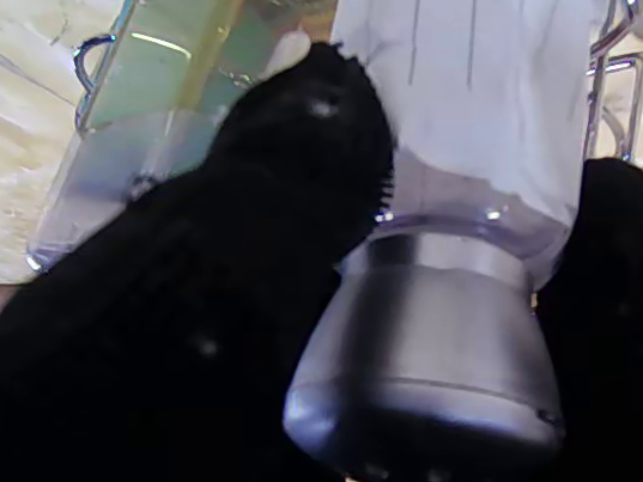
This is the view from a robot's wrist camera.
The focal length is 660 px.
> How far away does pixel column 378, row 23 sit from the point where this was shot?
It's 12.0 centimeters away.
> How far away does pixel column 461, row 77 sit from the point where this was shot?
It's 10.9 centimeters away.
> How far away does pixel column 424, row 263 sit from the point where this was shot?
It's 9.9 centimeters away.
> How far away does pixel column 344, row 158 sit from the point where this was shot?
It's 9.2 centimeters away.
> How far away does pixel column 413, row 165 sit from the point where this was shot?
It's 10.4 centimeters away.
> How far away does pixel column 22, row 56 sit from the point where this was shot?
It's 26.7 centimeters away.
